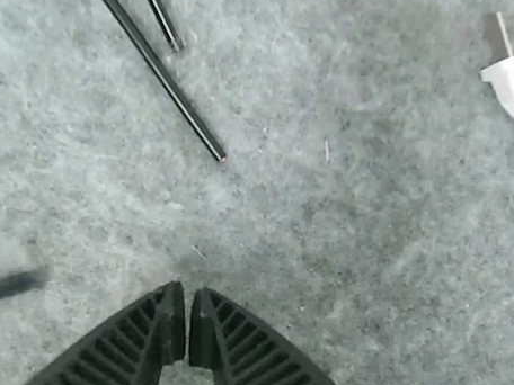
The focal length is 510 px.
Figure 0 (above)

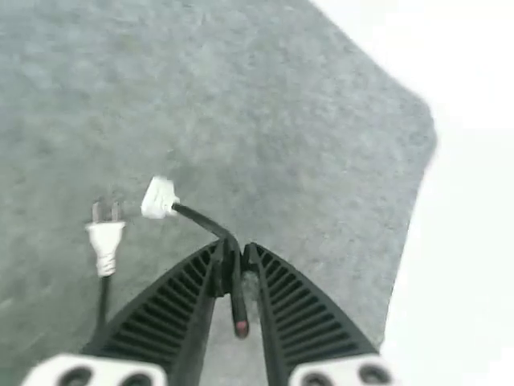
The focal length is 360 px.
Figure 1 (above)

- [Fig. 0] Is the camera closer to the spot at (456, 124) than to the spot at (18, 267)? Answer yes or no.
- no
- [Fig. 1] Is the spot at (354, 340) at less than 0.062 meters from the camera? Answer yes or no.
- no
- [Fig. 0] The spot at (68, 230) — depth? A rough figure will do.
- 0.13 meters
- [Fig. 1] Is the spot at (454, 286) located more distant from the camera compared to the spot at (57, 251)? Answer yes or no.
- yes
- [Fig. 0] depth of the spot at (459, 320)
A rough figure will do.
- 0.15 meters
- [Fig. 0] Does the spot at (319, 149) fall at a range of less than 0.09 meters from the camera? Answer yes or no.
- no
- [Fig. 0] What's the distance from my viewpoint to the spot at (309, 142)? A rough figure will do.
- 0.15 meters
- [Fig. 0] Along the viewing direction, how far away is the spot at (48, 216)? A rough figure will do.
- 0.13 meters
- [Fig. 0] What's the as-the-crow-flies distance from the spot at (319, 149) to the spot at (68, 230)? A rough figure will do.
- 0.07 meters
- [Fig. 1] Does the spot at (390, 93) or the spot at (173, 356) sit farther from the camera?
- the spot at (390, 93)
